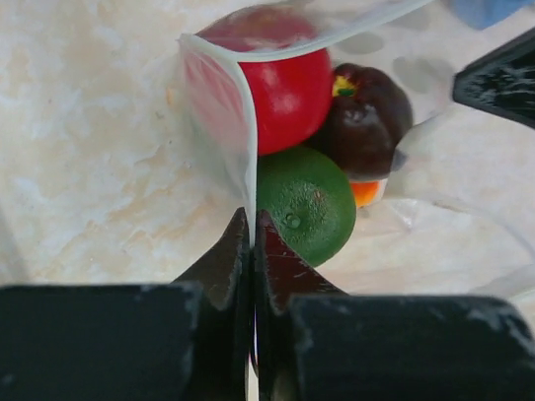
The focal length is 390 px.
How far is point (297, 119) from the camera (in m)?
0.192
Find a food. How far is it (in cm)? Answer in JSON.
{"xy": [304, 193], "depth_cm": 19.9}
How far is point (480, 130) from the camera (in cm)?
42.4
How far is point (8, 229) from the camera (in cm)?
27.1
